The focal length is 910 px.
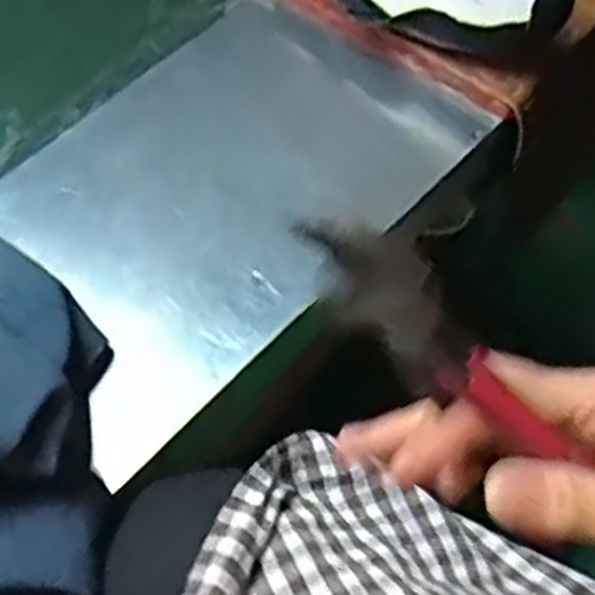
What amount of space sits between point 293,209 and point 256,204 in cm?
2.9

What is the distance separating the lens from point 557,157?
4.045 ft

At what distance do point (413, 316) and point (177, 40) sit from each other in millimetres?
575

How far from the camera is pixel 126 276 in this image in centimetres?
64.3

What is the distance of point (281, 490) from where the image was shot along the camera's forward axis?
45.5 cm

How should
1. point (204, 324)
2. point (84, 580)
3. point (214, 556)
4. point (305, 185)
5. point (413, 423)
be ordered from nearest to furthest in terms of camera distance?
point (413, 423), point (214, 556), point (84, 580), point (204, 324), point (305, 185)

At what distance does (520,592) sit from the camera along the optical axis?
46.1 centimetres

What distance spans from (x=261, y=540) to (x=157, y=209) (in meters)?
0.313

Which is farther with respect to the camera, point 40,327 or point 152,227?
point 152,227

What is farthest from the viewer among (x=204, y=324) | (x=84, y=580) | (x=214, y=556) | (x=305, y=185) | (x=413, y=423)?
(x=305, y=185)

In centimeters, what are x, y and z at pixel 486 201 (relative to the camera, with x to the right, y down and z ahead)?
(24.8, -12.5, 122.4)

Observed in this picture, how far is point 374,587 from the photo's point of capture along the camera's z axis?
1.369 ft

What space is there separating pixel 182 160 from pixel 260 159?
0.197 feet

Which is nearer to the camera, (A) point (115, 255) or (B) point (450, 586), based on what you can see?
(B) point (450, 586)

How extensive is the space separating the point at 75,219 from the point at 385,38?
0.954 feet

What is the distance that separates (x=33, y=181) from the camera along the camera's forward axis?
0.661 m

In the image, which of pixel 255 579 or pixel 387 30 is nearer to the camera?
pixel 255 579

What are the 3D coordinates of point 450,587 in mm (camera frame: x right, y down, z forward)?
(76, 144, 446)

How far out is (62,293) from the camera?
0.580 m

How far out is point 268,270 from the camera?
63.6 cm

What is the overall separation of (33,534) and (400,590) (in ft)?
0.678

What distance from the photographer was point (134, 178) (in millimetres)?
678

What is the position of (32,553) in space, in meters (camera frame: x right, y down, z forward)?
(-0.145, 0.140, 0.483)
